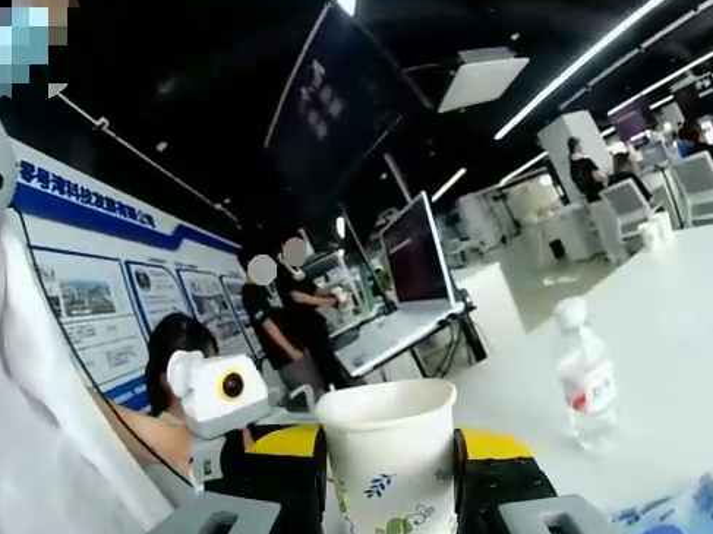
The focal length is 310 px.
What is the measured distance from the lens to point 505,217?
188.63 inches

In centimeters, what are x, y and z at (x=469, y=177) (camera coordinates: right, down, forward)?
(191.6, -158.6, 497.1)

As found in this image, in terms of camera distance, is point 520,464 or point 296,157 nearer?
point 520,464

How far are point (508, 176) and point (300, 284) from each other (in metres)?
4.302

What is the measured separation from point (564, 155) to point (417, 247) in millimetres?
5385

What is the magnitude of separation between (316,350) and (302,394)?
607 mm

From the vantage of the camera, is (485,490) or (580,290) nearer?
(485,490)

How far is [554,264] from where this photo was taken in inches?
165.54

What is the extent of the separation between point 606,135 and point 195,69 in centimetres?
602.7

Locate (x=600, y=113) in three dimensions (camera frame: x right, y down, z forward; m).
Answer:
(4.280, -2.968, 3.779)

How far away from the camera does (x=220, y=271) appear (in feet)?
11.851

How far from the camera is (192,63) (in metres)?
1.685

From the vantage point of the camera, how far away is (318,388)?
2.087 metres

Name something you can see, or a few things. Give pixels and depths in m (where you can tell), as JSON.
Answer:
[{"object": "wrapper", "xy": [681, 528]}, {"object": "bottle", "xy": [586, 376], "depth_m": 0.216}, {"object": "blue-banded wall board", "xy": [110, 267]}]

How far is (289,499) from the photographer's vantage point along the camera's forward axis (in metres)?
0.060

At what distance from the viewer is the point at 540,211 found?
4548 millimetres

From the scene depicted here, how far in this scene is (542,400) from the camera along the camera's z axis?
37.3 cm

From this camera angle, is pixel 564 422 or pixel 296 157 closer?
pixel 564 422
